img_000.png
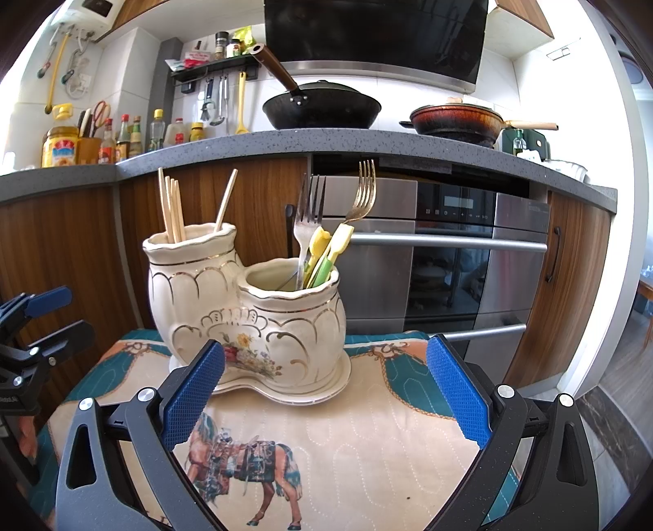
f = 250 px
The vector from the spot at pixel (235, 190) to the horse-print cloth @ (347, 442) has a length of 17.3 inches.
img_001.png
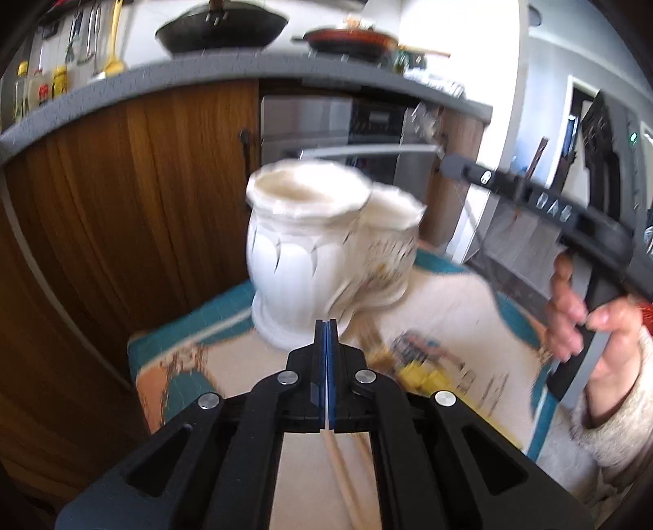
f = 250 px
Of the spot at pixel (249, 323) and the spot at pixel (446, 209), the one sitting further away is the spot at pixel (446, 209).
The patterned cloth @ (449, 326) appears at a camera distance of 10.6 inches.
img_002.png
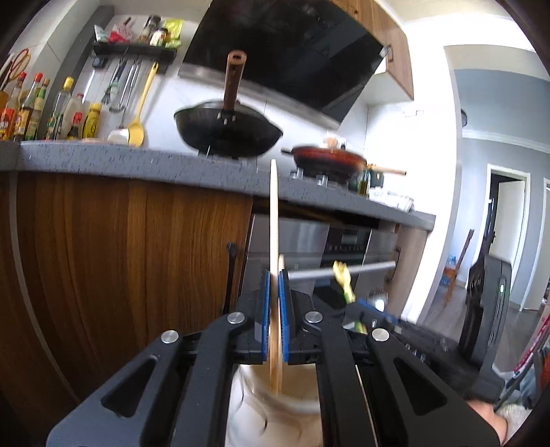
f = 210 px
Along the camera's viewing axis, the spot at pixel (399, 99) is 40.0 inches out.
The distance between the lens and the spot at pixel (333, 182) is 31.8 inches.
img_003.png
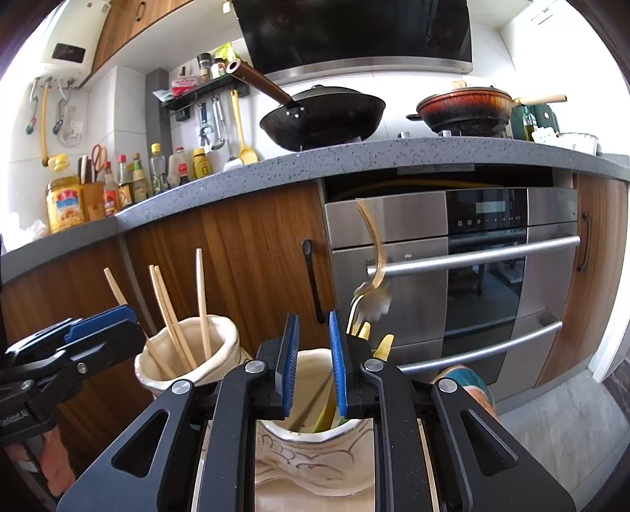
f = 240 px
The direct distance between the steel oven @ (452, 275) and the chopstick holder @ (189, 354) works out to 16.3 inches.
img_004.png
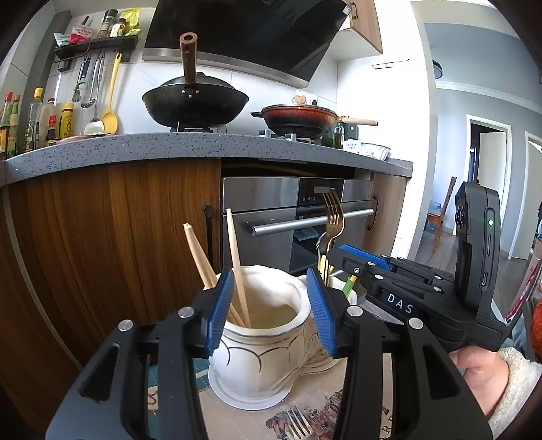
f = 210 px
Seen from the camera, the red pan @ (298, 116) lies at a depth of 27.8 inches.
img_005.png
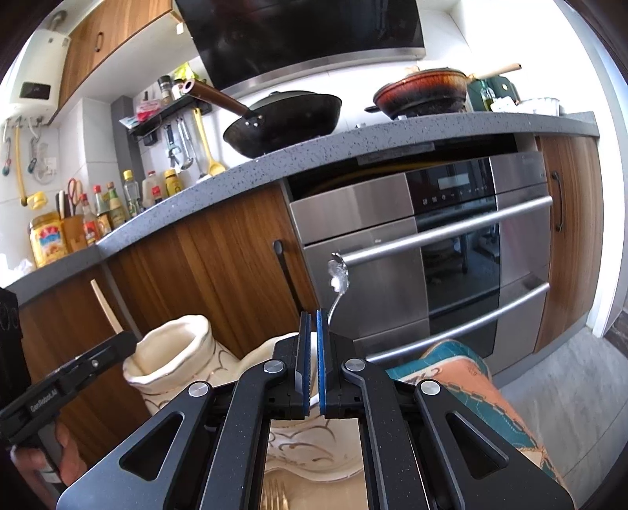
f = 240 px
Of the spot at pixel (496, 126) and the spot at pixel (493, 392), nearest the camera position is the spot at pixel (493, 392).
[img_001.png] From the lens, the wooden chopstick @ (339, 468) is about 6.0 inches away.
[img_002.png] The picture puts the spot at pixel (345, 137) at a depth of 47.9 inches.
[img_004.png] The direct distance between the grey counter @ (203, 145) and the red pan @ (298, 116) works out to 20.1 inches.
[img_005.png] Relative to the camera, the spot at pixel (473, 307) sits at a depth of 17.5 inches.
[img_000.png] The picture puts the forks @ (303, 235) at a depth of 8.5 inches.
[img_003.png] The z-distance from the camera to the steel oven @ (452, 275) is 15.2 inches.
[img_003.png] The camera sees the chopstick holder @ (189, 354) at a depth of 6.5 inches.
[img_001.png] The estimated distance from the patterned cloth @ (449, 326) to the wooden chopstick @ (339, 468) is 8.0 inches.
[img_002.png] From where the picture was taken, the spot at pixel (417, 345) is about 4.1 inches away.
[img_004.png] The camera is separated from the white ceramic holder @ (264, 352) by 5.0 inches.
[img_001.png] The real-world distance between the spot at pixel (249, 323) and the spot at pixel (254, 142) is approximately 12.0 inches.
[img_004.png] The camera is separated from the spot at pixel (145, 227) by 13.3 inches.
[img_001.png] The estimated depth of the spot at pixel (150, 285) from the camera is 15.8 inches.
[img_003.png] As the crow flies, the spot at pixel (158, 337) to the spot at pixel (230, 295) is 11.6 inches.
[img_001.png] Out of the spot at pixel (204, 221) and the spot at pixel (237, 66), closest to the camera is the spot at pixel (237, 66).
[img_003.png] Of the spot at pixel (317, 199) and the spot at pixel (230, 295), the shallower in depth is the spot at pixel (317, 199).
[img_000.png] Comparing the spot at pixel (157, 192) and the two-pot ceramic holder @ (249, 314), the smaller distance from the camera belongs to the two-pot ceramic holder @ (249, 314).
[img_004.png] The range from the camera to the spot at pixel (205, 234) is 16.2 inches.
